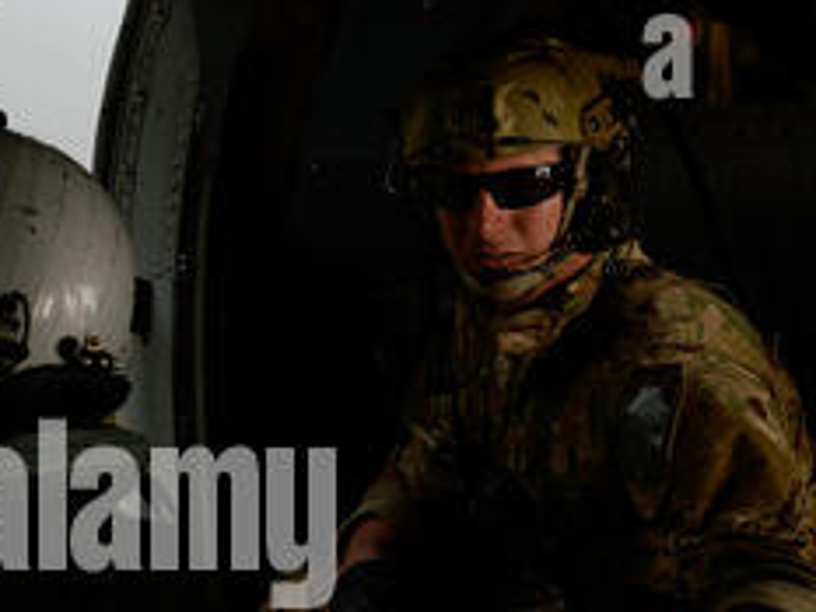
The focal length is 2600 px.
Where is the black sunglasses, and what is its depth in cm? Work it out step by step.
Position in the image: (495, 187)
Edges: (425, 190), (572, 180)
Size in pixels = √((572 − 425)² + (190 − 180)²) = 147 px
Real size ≈ 16.2 cm
Distance = focal length × real size ÷ size in pixels = 2600 × 16.2 ÷ 147 = 286.5 cm
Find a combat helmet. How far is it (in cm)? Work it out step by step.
Position in the image: (527, 120)
Edges: (415, 92), (628, 162)
Size in pixels = √((628 − 415)² + (162 − 92)²) = 224 px
Real size ≈ 24.7 cm
Distance = focal length × real size ÷ size in pixels = 2600 × 24.7 ÷ 224 = 286.7 cm
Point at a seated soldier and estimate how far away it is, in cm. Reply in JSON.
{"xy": [555, 578], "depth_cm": 285.5}
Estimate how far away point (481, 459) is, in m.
3.016
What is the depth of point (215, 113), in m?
3.455
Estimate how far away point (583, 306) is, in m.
2.914
